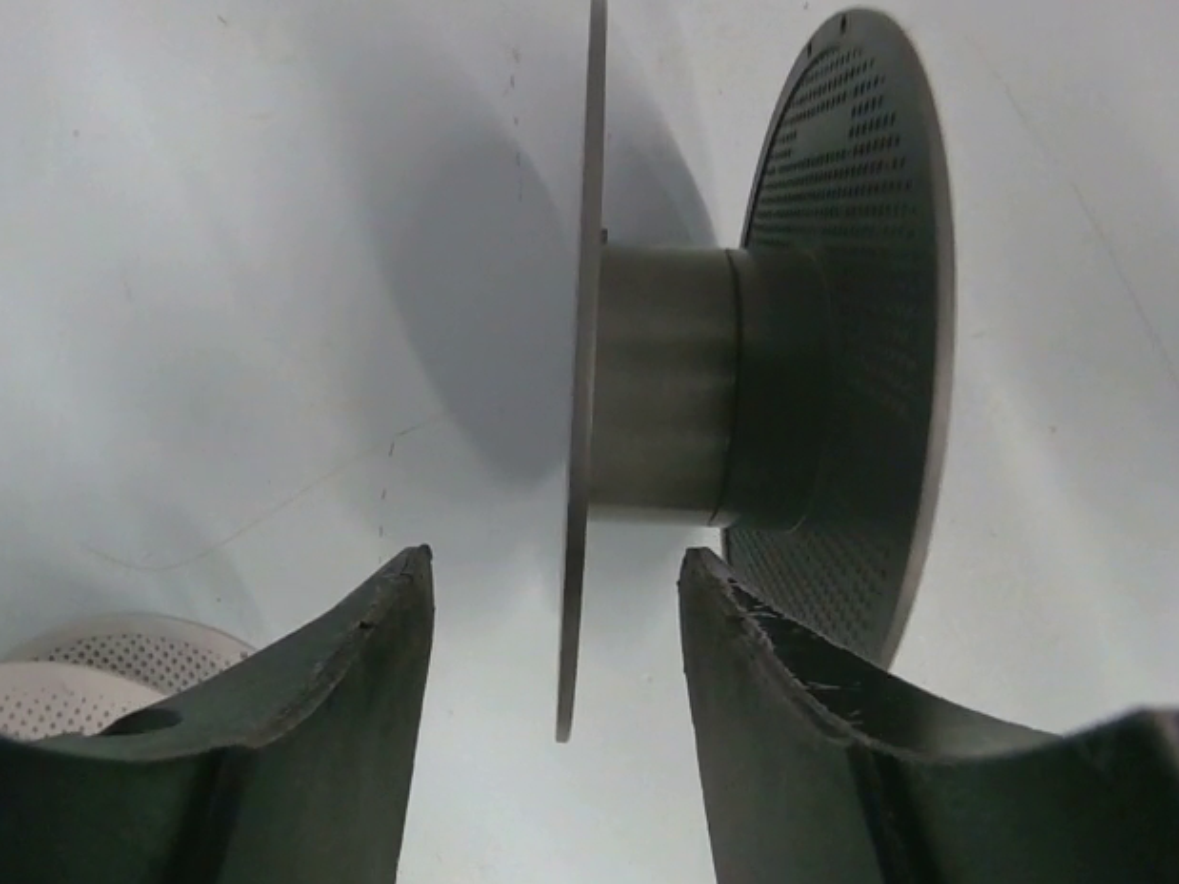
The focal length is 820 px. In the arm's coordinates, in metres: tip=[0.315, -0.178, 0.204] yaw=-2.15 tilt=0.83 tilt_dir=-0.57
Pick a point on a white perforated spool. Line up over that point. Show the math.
White perforated spool: at (23, 700)
Spot straight below the gripper: (568, 483)
Offset right in the image ~ -0.190 m
Offset up in the image ~ -0.069 m
Image right, in the arm's axes = (cos(yaw), sin(yaw)) = (cos(-2.15), sin(-2.15)) = (-0.547, -0.837)
Image up, in the arm's axes = (-sin(yaw), cos(yaw)) = (0.837, -0.547)
Move = offset right * image right + offset up * image up = -0.190 * (-0.547, -0.837) + (-0.069) * (0.837, -0.547) = (0.046, 0.197) m
Goal = tip + move = (0.315, -0.178) + (0.046, 0.197) = (0.361, 0.019) m
Distance to move = sqrt(0.046**2 + 0.197**2) = 0.202 m
Lined up before moving (within 0.02 m)? 0.202 >= 0.02, so no
